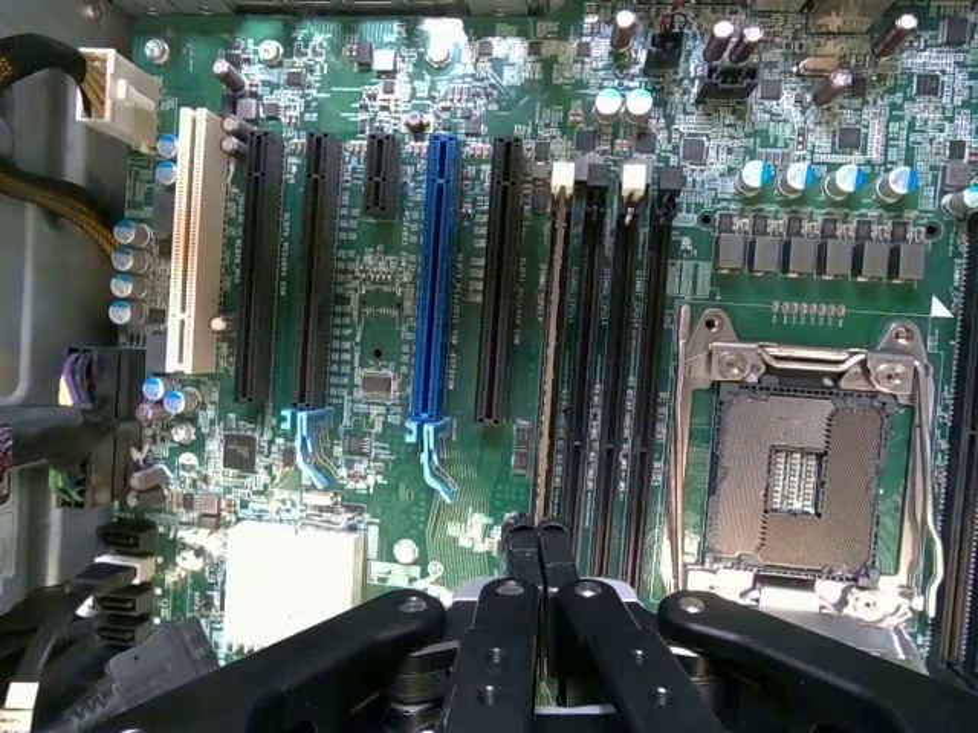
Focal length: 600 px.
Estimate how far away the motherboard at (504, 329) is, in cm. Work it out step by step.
True size ≈ 27.3 cm
Edge pixels: (121, 329), (957, 331)
Apparent size = √((957 − 121)² + (331 − 329)²) = 836 px
Depth = focal length × true size / apparent size = 600 × 27.3 / 836 = 19.6 cm
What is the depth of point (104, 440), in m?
0.194
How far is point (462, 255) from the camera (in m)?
0.198
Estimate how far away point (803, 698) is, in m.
0.084
